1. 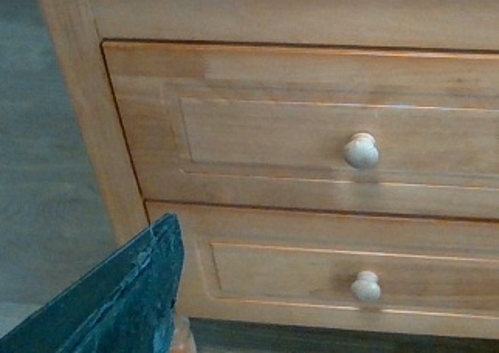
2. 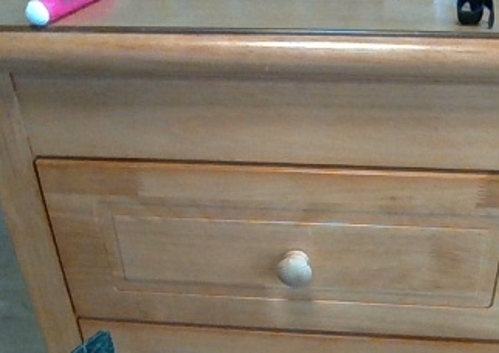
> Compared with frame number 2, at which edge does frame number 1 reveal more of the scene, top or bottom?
bottom
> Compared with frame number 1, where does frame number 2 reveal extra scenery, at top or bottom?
top
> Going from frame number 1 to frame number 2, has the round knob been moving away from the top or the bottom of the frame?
the top
